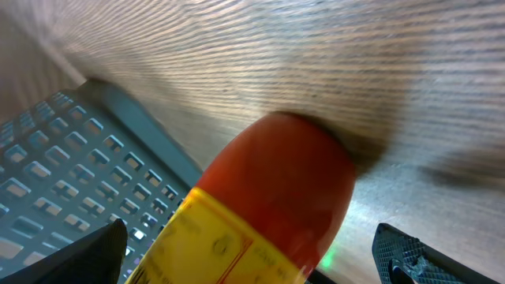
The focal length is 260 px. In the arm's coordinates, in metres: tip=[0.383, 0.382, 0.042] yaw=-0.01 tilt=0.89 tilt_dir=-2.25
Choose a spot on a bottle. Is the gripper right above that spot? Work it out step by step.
Bottle: at (268, 198)
Spot straight below the gripper: (321, 138)
Gap right in the image ≈ -0.001 m
Gap up in the image ≈ 0.017 m, ignoring height (the point only appears below the landing spot because of the viewpoint)
Image right, in the arm's axes = (cos(yaw), sin(yaw)) = (cos(-0.01), sin(-0.01)) = (1.000, -0.010)
Image up, in the arm's axes = (-sin(yaw), cos(yaw)) = (0.010, 1.000)
Move = gap right × image right + gap up × image up = -0.001 × (1.000, -0.010) + 0.017 × (0.010, 1.000) = (-0.001, 0.017) m
Goal = tip + move = (0.383, 0.382) + (-0.001, 0.017) = (0.382, 0.399) m
Length of the move = √((-0.001)² + 0.017²) = 0.017 m
Lined up (within 0.02 m)? 0.017 < 0.02, so yes
